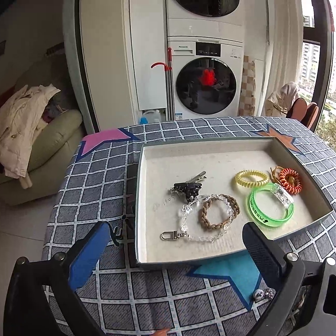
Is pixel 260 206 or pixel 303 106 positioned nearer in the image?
pixel 260 206

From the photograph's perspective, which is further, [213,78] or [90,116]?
[213,78]

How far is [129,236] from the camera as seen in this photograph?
0.190m

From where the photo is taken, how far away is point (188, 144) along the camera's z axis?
298 mm

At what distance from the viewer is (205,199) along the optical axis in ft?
0.715

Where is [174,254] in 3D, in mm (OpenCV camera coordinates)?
(7, 101, 169)

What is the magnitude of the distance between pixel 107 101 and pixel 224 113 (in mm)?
948

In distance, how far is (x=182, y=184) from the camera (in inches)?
8.98

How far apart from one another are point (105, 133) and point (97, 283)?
0.373m

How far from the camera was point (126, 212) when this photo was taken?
0.219m

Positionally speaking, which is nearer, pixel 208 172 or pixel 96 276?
pixel 96 276

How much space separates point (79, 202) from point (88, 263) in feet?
0.672

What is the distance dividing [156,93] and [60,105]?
74.9cm

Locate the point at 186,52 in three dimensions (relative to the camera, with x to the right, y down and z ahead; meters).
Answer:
(0.121, -0.853, 0.946)

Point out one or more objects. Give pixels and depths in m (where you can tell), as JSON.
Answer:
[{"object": "shallow grey tray", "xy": [326, 207]}, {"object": "brown braided bracelet", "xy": [210, 222]}, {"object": "orange coil tie", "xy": [290, 178]}, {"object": "yellow coil tie", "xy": [251, 178]}, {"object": "green bangle", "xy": [269, 219]}, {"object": "black hair clip", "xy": [187, 187], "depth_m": 0.224}]

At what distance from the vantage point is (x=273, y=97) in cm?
85.2

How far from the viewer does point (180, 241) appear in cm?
18.1

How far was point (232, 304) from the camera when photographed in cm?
11.3
